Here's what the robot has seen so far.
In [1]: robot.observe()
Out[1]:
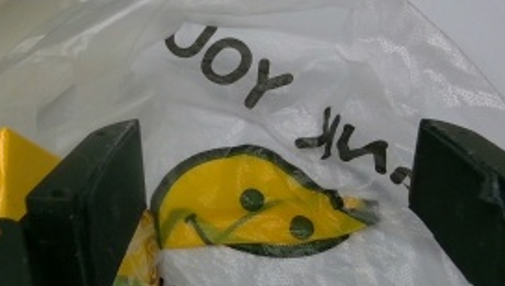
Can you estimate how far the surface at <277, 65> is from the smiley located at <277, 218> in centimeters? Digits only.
7.8

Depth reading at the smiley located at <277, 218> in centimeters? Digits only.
19.4

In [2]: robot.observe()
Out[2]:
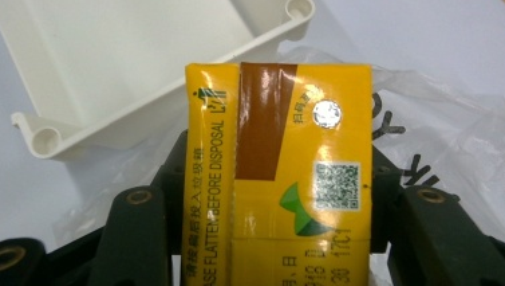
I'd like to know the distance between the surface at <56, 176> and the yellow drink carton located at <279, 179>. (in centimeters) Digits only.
24.2

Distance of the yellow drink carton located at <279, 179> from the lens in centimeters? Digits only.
7.2

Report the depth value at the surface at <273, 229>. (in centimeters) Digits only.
7.1

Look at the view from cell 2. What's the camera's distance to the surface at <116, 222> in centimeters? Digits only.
6.4

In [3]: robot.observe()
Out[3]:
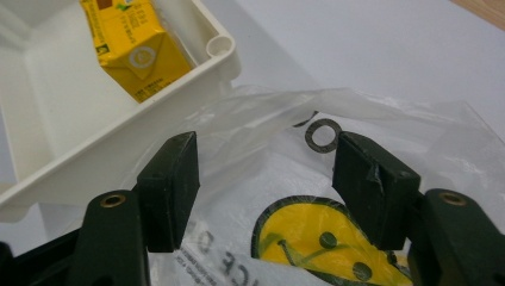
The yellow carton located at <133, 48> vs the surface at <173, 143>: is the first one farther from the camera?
Yep.

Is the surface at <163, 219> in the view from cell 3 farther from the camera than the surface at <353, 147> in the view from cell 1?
Nope.

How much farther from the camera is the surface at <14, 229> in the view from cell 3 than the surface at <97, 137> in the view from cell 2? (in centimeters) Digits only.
5.5

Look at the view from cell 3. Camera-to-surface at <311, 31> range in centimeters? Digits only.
25.2

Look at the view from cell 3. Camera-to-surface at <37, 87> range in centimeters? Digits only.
29.3

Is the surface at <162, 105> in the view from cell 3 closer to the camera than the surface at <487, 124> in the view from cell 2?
Yep.

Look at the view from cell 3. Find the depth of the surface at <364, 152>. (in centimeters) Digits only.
8.5

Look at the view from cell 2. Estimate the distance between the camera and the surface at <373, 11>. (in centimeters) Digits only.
27.0

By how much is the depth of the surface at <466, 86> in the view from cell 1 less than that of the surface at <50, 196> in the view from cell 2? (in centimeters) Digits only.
8.4

